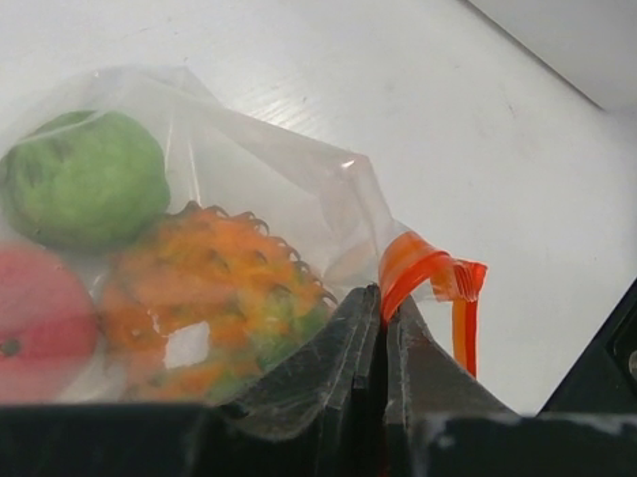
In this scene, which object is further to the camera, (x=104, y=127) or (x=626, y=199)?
(x=626, y=199)

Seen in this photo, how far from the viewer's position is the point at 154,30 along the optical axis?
371mm

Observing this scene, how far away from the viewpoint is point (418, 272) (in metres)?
0.141

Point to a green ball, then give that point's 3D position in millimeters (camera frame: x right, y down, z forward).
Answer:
(83, 178), at (-120, -31, 325)

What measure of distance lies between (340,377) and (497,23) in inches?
20.02

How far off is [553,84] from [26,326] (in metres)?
0.478

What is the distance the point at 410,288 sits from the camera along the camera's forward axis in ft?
0.448

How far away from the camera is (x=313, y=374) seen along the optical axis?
0.303 ft

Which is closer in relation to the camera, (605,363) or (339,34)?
(339,34)

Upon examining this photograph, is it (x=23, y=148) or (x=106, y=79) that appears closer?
(x=23, y=148)

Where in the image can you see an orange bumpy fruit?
(204, 296)

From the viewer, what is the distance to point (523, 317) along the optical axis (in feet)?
1.537

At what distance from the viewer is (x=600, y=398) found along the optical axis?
492 millimetres

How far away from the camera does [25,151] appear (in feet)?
1.059

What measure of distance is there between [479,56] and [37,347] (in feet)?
1.313

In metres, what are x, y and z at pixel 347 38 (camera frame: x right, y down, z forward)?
(0.023, -0.148, 0.438)

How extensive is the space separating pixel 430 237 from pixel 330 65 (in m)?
0.145

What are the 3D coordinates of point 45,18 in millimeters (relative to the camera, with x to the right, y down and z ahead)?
(-147, -121, 345)

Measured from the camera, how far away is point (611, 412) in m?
0.496
